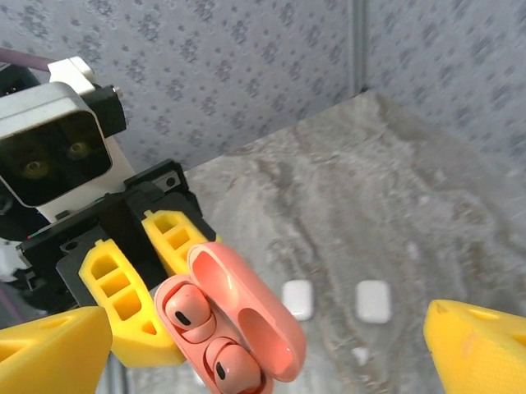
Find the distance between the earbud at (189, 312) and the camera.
0.118 meters
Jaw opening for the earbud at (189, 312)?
0.014 meters
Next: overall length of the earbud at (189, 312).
0.021 meters
